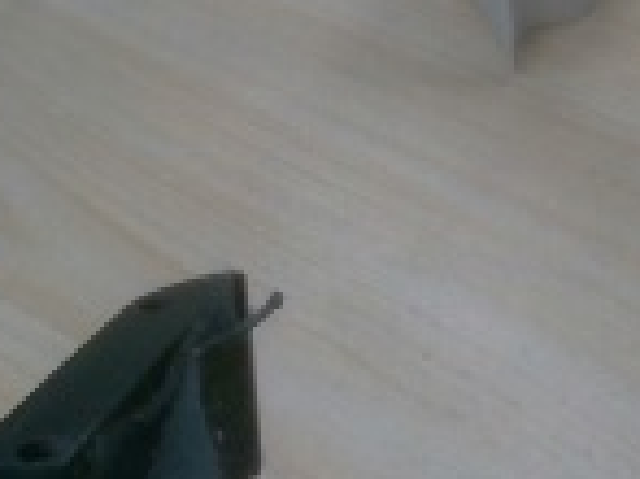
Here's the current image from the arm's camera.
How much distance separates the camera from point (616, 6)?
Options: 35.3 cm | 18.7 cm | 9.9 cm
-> 18.7 cm
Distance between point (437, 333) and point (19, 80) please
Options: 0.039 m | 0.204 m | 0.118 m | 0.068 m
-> 0.118 m
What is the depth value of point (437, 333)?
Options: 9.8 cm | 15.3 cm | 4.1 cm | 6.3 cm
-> 15.3 cm
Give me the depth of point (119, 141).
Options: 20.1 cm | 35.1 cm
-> 20.1 cm
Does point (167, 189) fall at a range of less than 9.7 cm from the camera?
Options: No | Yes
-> No
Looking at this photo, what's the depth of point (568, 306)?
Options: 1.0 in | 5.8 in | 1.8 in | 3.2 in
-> 5.8 in
